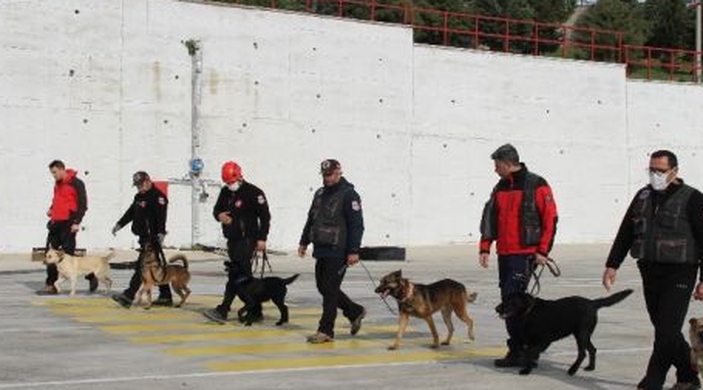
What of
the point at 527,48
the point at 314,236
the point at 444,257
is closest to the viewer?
the point at 314,236

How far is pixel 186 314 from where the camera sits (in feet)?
49.3

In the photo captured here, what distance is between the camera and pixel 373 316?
1528 cm

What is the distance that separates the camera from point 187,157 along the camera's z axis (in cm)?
3174

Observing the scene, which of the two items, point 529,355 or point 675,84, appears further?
point 675,84

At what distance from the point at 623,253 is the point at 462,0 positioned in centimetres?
6825

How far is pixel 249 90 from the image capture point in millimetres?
32960

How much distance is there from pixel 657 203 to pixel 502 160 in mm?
1915

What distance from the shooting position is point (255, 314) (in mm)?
14025

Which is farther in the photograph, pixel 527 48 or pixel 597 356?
pixel 527 48

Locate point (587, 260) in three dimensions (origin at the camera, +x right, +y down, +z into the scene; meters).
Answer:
(6.41, 1.78, 30.35)

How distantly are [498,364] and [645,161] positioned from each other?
3248cm

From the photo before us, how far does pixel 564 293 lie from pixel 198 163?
14.7m

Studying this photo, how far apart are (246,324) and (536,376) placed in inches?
189

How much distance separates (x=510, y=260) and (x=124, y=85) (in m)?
22.0

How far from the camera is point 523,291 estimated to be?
10272mm

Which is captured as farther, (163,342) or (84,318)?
(84,318)

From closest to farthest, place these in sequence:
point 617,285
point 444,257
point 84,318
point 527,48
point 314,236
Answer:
point 314,236, point 84,318, point 617,285, point 444,257, point 527,48

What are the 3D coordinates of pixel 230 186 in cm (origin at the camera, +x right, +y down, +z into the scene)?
(-149, -10, 1389)

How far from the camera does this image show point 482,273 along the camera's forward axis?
2407cm

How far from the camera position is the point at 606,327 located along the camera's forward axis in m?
14.3

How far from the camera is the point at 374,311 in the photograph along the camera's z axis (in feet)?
52.1

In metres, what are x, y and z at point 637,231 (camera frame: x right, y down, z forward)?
(2.26, 0.29, 8.84)
